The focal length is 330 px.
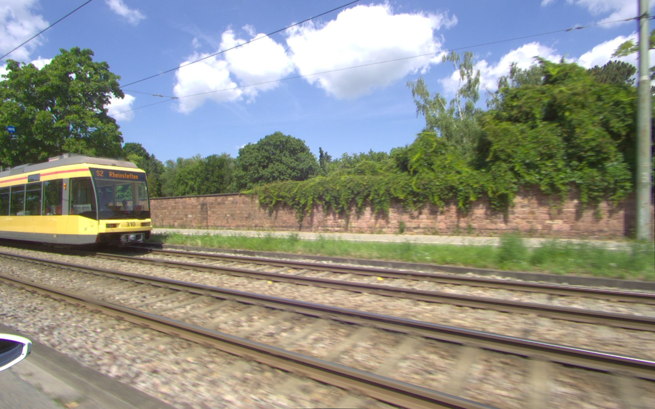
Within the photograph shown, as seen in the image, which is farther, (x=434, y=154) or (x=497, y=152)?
(x=434, y=154)

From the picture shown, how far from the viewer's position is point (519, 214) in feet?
40.8

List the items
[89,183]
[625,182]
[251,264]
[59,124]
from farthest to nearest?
1. [59,124]
2. [89,183]
3. [625,182]
4. [251,264]

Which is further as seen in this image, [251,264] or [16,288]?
[251,264]

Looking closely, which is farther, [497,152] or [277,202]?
[277,202]

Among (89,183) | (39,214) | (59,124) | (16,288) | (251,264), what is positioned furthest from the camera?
(59,124)

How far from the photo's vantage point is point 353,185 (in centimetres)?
1536

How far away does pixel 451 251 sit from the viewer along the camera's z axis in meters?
8.18

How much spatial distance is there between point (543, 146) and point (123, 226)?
14.8 metres

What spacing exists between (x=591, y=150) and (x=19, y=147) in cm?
3926

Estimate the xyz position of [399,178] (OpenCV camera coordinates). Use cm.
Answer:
(313, -134, 1464)

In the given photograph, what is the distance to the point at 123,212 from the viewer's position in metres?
11.6

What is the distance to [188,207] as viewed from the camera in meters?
22.2

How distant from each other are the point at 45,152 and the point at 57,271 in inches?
1067

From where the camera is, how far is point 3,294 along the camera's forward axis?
247 inches

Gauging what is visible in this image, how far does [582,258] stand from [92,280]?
10880 mm

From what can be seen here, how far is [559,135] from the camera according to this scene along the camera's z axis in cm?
1168

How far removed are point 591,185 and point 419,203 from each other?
5.76m

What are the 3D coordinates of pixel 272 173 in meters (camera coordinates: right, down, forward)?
(-11.78, -7.50, 71.09)

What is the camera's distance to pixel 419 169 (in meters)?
14.3

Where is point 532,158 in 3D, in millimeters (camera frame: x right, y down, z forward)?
(7299, -1791, 11937)

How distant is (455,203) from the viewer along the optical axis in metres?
13.5

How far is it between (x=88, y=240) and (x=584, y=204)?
1683 cm
